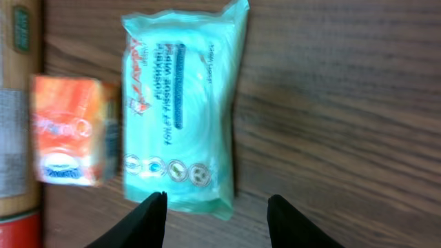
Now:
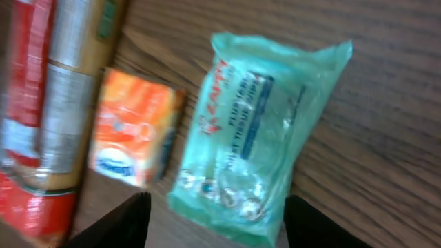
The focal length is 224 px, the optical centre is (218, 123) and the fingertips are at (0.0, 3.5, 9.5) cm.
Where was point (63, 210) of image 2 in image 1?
[27, 234]
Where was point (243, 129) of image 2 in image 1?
[170, 100]
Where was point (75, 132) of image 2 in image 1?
[18, 151]
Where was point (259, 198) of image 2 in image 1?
[203, 161]
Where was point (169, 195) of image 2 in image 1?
[124, 186]
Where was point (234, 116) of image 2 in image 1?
[159, 90]
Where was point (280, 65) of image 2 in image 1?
[188, 31]
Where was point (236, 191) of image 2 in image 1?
[181, 161]
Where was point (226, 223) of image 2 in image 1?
[182, 197]
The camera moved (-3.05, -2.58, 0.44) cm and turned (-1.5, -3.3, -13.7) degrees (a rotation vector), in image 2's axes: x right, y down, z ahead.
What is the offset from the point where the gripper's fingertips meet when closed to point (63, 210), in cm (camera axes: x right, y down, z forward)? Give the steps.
Match in image 1: (27, 234)
Lens distortion: small
Without the rotation = (27, 234) rotated by (1.5, 3.3, 13.7) degrees = (31, 178)
Disparity in x = 31 − 63 = -32 px
Pixels from centre = 31 − 218 = -187 px
Depth = (focal length × move right − pixels from centre × move ahead) / disparity = (224 × (-3.05) − (-187) × 0.44) / (-32) = (-683.2 − (-82.28)) / (-32) = -600.92 / (-32) = 18.8 cm
Right of the camera ≈ -13.2 cm
Down from the camera ≈ 7.4 cm
Offset = (right, down, depth) − fingertips = (-13.2, 7.4, 18.8) − (0.0, 3.5, 9.5) = (-13.2, 3.9, 9.3) cm
Between the fingers? no
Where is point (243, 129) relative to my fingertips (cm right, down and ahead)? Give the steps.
Match in image 1: (170, 100)
Lens distortion: small
Without the rotation = (170, 100) rotated by (1.5, 3.3, 13.7) degrees = (191, 85)
Disparity in x = 191 − 243 = -52 px
Pixels from centre = 191 − 218 = -27 px
Depth = (focal length × move right − pixels from centre × move ahead) / disparity = (224 × (-3.05) − (-27) × 0.44) / (-52) = (-683.2 − (-11.88)) / (-52) = -671.32 / (-52) = 12.9 cm
Right of the camera = (x − centre x) × depth / focal length = (243 − 218) × 12.9 / 224 = 1.4 cm
Down from the camera = (y − centre y) × depth / focal length = (129 − 123) × 12.9 / 224 = 0.3 cm
Offset = (right, down, depth) − fingertips = (1.4, 0.3, 12.9) − (0.0, 3.5, 9.5) = (1.4, -3.2, 3.4) cm
Between the fingers? no
